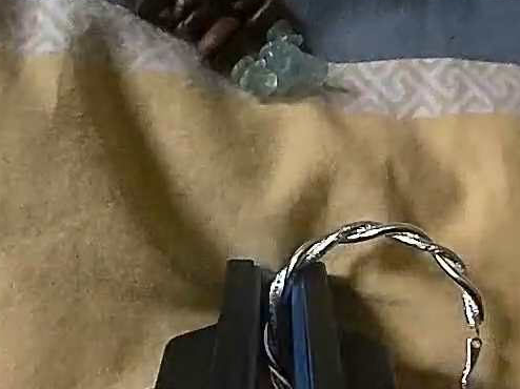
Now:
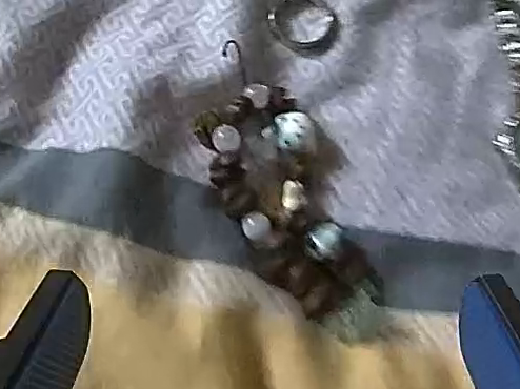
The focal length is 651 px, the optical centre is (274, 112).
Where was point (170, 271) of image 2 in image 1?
[10, 11]
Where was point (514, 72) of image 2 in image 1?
out of view
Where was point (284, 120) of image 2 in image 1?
out of view
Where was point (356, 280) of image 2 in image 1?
[270, 22]
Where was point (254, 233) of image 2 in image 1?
out of view
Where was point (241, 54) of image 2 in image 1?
out of view
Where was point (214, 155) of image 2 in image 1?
out of view
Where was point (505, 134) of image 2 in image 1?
out of view
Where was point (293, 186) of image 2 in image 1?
out of view
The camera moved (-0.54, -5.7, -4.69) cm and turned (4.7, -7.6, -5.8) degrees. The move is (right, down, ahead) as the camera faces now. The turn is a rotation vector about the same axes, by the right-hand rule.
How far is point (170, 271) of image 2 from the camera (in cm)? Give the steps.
Same point in image 1: (10, 11)
Lens distortion: too large to triangulate
Depth ≈ 17.3 cm
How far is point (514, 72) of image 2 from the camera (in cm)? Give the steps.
Same point in image 1: out of view, so can't triangulate
Depth ≈ 22.1 cm
